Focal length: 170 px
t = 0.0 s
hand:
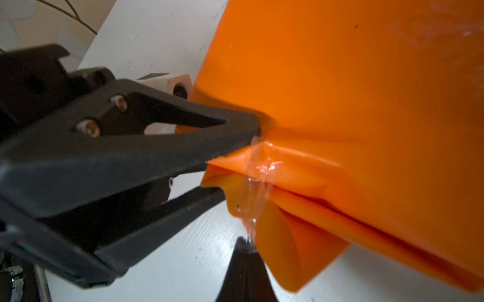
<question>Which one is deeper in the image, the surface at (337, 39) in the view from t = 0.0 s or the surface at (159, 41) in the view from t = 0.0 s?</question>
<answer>The surface at (159, 41) in the view from t = 0.0 s</answer>
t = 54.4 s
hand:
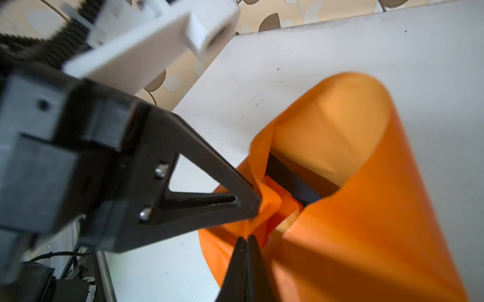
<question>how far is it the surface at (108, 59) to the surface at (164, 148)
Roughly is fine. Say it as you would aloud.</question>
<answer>Four centimetres</answer>
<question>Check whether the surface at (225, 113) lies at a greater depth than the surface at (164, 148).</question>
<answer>Yes</answer>
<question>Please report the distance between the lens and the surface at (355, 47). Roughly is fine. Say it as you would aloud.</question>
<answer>Thirty-three centimetres</answer>
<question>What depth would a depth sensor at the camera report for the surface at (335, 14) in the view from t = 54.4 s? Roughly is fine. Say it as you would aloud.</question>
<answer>Forty-three centimetres</answer>
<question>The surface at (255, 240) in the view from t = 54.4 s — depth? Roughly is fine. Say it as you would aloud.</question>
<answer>Nine centimetres</answer>
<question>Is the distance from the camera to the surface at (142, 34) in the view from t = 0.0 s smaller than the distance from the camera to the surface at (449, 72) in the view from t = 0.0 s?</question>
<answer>No</answer>
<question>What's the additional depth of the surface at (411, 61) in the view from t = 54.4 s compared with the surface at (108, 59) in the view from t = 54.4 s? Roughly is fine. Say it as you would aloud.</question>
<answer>Nineteen centimetres</answer>
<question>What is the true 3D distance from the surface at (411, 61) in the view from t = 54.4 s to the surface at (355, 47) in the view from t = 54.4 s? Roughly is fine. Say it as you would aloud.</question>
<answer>Ten centimetres</answer>
